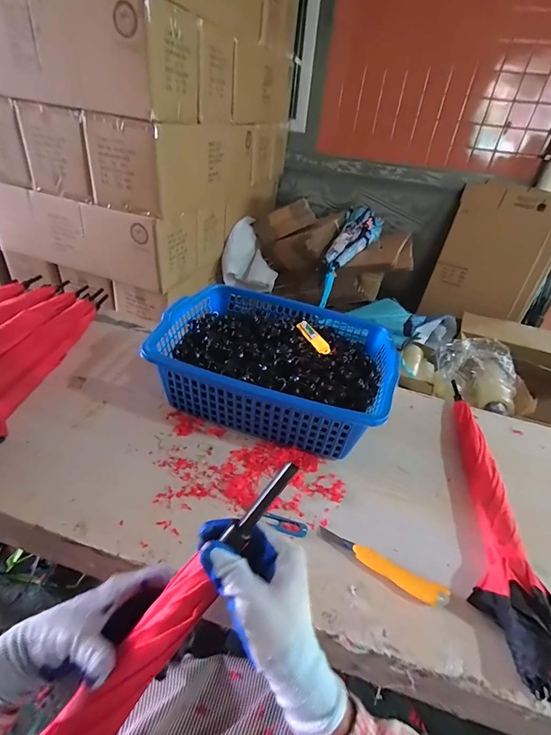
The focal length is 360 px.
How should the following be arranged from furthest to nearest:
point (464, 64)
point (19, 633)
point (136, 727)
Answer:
point (464, 64), point (136, 727), point (19, 633)

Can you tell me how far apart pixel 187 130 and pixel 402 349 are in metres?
1.09

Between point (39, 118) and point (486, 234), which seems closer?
point (39, 118)

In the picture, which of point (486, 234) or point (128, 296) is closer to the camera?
point (128, 296)

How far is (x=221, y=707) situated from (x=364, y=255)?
1.60 metres

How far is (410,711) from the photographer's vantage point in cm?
92.7

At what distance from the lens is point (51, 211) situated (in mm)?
1219

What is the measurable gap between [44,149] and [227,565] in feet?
4.38

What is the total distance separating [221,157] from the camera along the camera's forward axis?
4.373ft

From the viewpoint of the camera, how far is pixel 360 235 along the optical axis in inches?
67.28

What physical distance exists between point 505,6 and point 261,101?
3.499 ft

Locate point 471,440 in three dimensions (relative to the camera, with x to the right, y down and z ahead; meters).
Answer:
(0.406, 0.152, 0.737)

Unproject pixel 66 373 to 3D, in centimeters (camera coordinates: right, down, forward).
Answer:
(-47.3, 1.3, 80.6)

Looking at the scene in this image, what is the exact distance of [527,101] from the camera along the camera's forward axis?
1.60 metres

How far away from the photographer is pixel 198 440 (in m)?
0.71

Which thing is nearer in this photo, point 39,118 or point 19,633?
point 19,633

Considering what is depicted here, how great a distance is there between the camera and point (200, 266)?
4.736ft

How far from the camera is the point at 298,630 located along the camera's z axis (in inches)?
10.40

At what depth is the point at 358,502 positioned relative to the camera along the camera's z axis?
65.3 centimetres

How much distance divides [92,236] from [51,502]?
1013 millimetres

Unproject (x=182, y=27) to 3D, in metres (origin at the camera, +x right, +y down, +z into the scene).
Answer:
(-0.245, -0.900, 0.941)

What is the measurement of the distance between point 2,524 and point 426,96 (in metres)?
2.22

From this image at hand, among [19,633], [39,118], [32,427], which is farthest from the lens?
[39,118]
